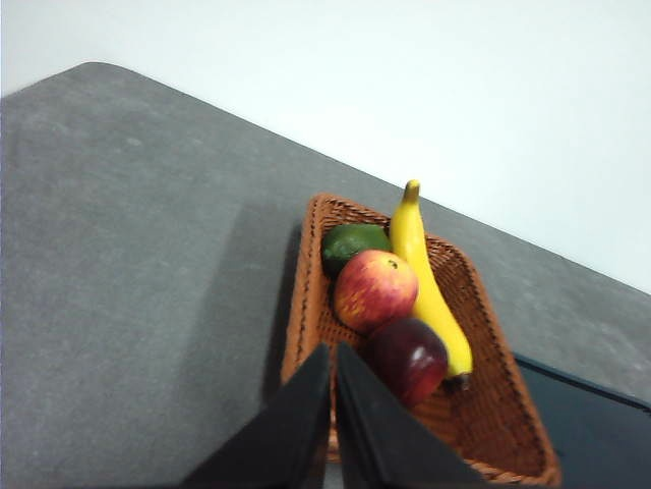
Q: Shift the hand to face the plum at <409, 359>: how much over and up or down?
A: right: 5.3 centimetres; down: 11.8 centimetres
Q: What depth does the camera see the banana at <426, 275> at?
A: 44.7 centimetres
Q: Under 50 centimetres from my fingertips to the wicker basket at <305, 294>?
A: yep
Q: How far away from the fingertips is the green fruit at <351, 245>?
A: 31.1 centimetres
Q: fingertips to the plum at <409, 359>, forward component along the tool axis only?
A: 17.2 centimetres
Q: Could you tell me how far to the left or right the banana at <426, 275> is from the fingers?
A: right: 8.9 centimetres
Q: Is 10 centimetres more than the distance from the fingertips to the red-orange fruit at <374, 290>?
A: nope
